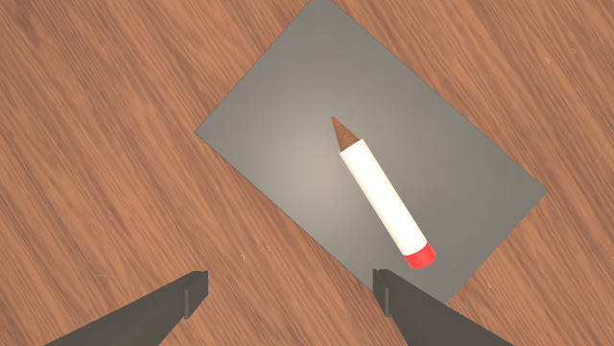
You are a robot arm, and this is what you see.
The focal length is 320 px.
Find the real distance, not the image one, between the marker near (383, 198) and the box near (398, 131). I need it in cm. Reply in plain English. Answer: Going straight from the marker near (383, 198) to the box near (398, 131) covers 5cm.
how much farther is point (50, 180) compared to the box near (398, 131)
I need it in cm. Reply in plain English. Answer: The difference in camera distance, point (50, 180) minus the box near (398, 131), is 5cm.
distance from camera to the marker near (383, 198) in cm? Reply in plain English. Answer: The distance from the camera to the marker near (383, 198) comes out to 19cm.
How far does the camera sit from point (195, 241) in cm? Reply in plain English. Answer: The distance between the lens and point (195, 241) is 25cm.
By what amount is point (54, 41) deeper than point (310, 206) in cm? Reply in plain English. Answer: The extra depth of point (54, 41) over point (310, 206) is 5cm.
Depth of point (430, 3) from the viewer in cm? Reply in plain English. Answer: Point (430, 3) sits 24cm from the camera.
